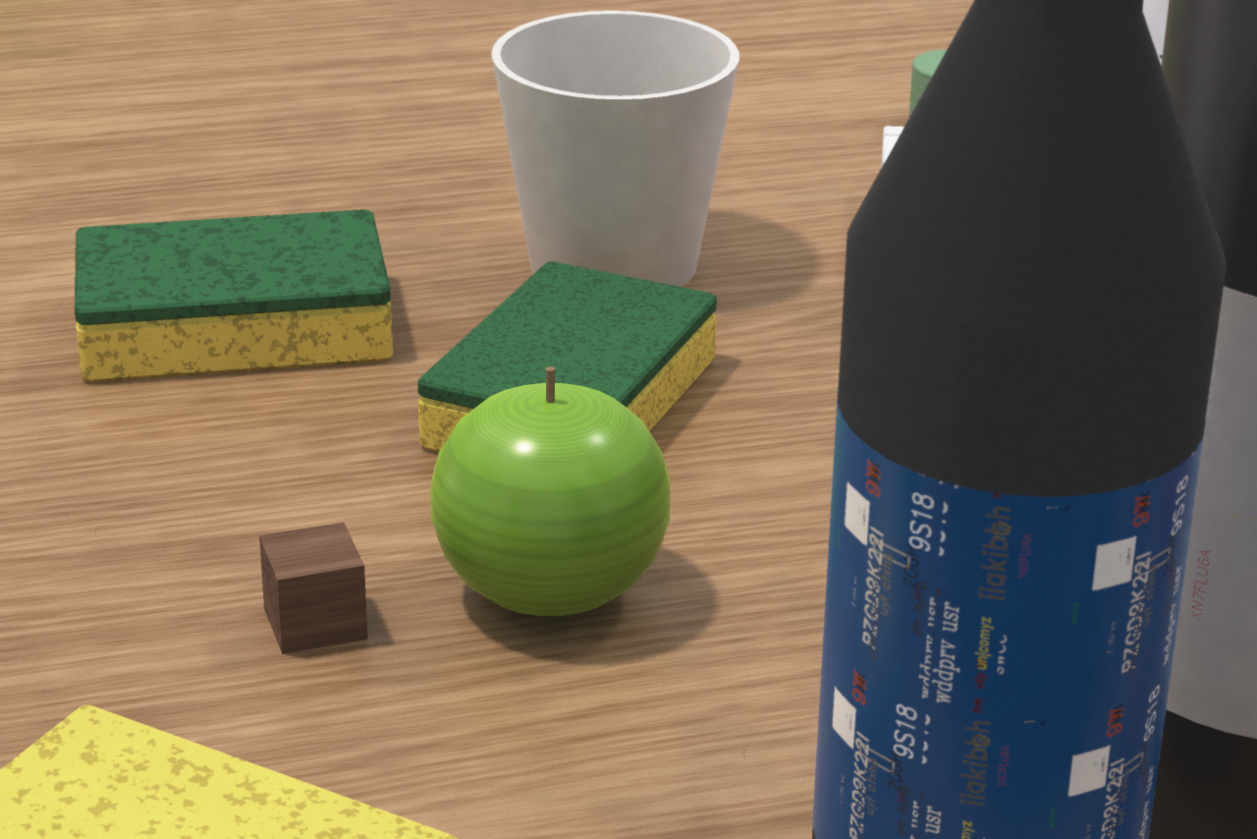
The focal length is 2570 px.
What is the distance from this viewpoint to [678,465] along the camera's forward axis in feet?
2.668

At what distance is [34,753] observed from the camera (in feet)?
1.992

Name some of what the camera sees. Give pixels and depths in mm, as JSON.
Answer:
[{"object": "sponge", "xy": [231, 295], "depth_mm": 853}, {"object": "cube", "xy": [313, 587], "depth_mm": 711}]

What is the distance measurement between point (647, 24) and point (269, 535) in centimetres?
29.7

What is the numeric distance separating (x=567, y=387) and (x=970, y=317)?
25.3 centimetres

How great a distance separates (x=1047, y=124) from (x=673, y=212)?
16.68 inches

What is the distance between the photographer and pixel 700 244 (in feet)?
3.054

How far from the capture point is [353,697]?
0.700m

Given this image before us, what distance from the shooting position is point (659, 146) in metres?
0.879

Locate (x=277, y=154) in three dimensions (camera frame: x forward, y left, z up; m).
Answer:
(1.028, 0.141, 0.106)

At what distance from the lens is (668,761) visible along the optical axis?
67.6cm

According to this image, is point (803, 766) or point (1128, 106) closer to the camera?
point (1128, 106)

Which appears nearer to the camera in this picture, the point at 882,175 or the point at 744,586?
the point at 882,175

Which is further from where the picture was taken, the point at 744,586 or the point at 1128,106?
the point at 744,586

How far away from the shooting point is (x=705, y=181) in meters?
0.906

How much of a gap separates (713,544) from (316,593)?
12.7cm

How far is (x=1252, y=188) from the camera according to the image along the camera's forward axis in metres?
0.561

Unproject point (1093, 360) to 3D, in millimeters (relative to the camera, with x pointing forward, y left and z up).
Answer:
(488, -88, 11)
